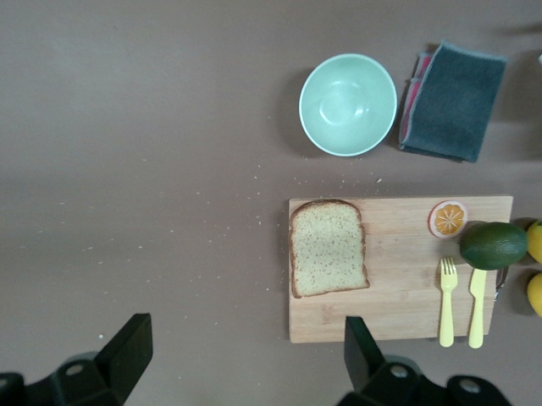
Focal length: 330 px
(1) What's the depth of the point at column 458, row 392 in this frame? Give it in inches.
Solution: 4 inches
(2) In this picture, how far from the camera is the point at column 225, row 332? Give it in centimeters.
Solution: 53 centimeters
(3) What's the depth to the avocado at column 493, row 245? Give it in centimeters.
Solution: 43 centimeters
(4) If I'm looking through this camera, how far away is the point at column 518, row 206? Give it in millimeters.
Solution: 490 millimeters
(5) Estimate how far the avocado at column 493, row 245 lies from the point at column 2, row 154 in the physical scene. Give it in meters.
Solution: 0.68 meters
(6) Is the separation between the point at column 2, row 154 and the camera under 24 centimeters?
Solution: no
